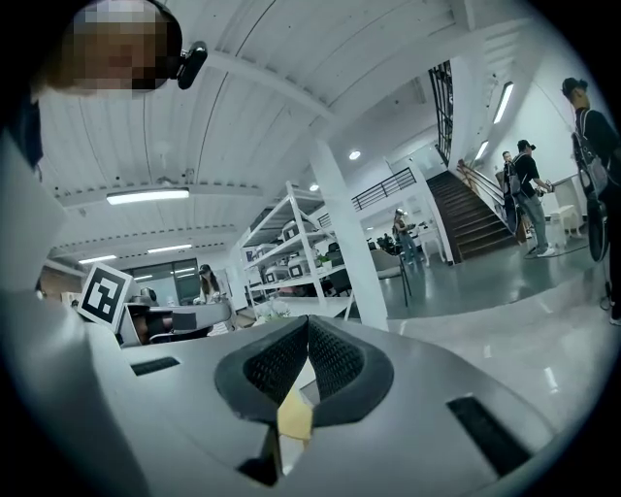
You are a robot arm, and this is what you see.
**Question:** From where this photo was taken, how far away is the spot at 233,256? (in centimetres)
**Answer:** 512.2 centimetres

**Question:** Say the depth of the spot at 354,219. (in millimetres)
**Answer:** 1572 millimetres

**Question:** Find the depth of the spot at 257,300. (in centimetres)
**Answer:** 558.4 centimetres

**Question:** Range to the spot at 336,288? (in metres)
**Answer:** 1.942 metres

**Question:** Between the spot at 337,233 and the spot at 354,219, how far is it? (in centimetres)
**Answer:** 24.7 centimetres

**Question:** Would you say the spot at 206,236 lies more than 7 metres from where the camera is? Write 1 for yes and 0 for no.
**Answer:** 0

